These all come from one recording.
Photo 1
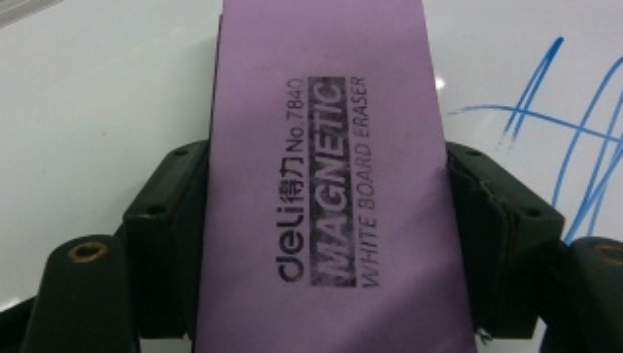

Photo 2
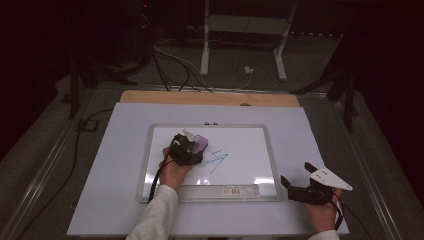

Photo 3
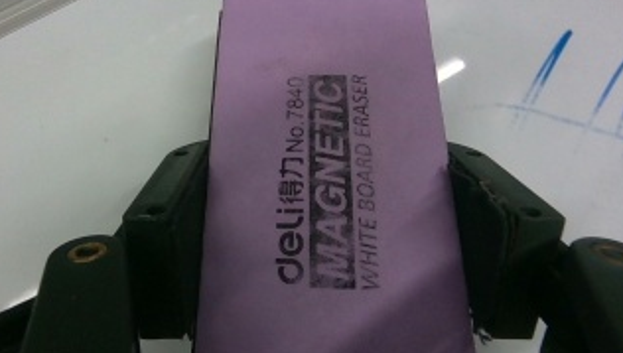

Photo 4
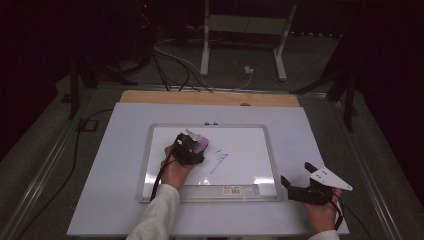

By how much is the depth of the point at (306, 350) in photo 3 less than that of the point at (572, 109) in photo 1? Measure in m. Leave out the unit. 0.059
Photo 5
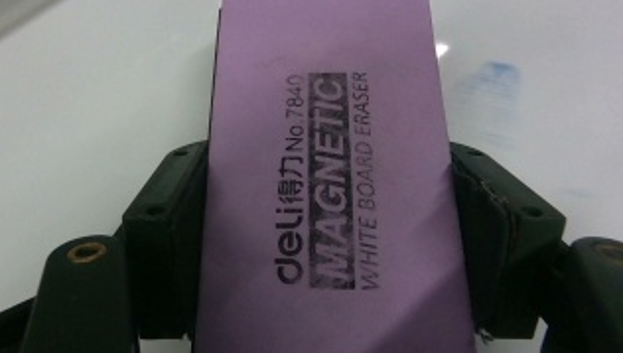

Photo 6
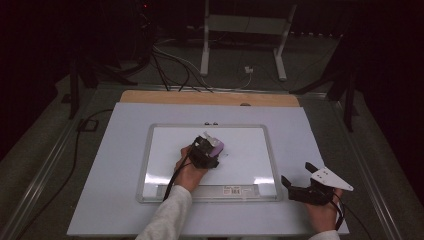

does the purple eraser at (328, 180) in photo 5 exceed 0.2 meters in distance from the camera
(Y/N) N
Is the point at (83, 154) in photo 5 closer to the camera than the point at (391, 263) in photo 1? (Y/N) N
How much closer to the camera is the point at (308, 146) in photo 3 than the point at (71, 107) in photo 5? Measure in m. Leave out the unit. 0.050
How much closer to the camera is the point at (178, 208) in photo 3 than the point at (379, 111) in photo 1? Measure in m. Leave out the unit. 0.020
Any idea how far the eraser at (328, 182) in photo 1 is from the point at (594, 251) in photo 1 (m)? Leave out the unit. 0.043
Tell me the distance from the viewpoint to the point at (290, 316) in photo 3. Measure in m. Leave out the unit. 0.073
